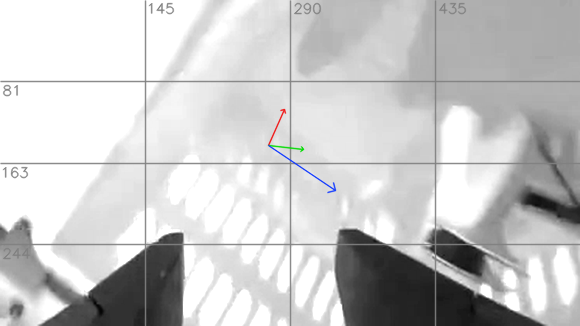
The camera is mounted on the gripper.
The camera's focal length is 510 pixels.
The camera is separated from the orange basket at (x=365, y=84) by 13 cm.
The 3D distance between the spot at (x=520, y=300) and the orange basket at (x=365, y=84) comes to 7 cm.
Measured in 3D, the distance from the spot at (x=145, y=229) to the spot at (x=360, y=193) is 6 cm.
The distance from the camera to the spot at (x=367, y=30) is 12 cm.
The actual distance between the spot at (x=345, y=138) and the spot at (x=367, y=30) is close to 3 cm.
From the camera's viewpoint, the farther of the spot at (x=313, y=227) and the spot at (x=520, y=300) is the spot at (x=313, y=227).
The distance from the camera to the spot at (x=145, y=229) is 13 cm.
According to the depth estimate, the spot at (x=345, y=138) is 14 cm from the camera.
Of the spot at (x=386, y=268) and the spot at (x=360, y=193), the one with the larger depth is the spot at (x=360, y=193).
